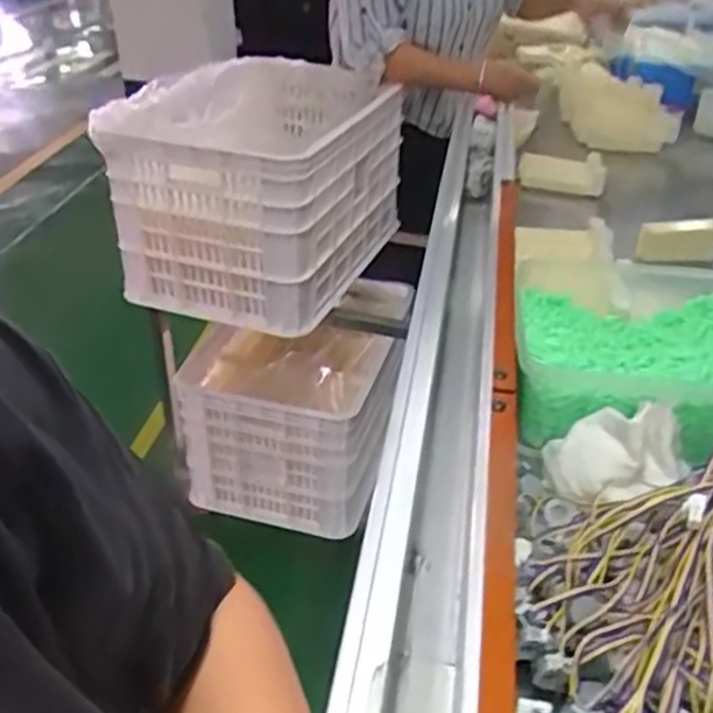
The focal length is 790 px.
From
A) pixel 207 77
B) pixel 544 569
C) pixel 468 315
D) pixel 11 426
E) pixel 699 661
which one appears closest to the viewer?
pixel 11 426

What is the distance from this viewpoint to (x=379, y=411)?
1.53 meters

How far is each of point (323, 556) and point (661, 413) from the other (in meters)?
1.13

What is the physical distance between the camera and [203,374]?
64.69 inches

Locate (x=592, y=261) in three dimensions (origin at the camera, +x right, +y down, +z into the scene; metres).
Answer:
(0.322, -0.130, 1.079)

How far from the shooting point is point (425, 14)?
149.7cm

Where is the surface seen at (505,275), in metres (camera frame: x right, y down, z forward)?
(0.157, -0.085, 0.833)

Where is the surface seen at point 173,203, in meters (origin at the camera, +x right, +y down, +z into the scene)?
(-0.288, -0.241, 1.239)

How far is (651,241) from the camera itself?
3.831 ft

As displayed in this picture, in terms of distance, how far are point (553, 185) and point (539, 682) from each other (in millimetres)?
1081

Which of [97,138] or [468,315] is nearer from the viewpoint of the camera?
[468,315]

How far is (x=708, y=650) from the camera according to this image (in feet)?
1.88

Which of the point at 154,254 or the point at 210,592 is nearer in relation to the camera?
the point at 210,592

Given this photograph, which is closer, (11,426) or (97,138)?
(11,426)

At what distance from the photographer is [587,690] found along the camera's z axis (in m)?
0.56

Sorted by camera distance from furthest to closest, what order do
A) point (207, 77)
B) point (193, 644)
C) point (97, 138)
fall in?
point (207, 77)
point (97, 138)
point (193, 644)

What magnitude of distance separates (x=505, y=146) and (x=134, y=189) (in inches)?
23.15

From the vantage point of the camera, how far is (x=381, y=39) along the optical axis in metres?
1.46

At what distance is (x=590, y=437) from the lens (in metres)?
0.73

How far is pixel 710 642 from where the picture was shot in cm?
57.7

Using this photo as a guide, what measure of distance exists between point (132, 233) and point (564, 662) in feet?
3.25

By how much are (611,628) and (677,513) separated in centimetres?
10.4

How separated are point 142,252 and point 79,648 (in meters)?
1.13
